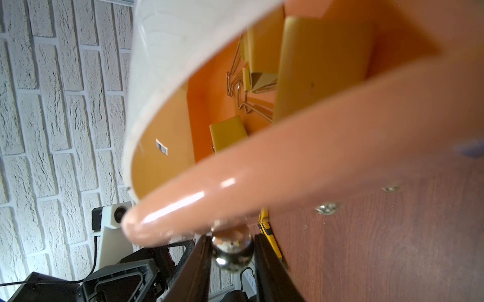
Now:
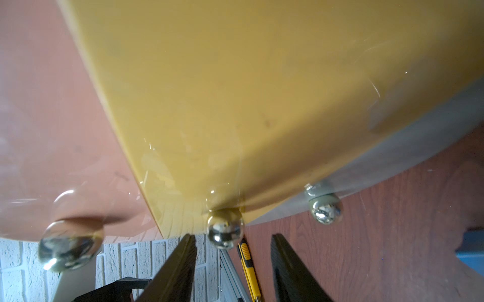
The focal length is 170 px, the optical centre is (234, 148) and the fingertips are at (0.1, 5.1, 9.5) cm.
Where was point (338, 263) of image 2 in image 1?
[370, 222]
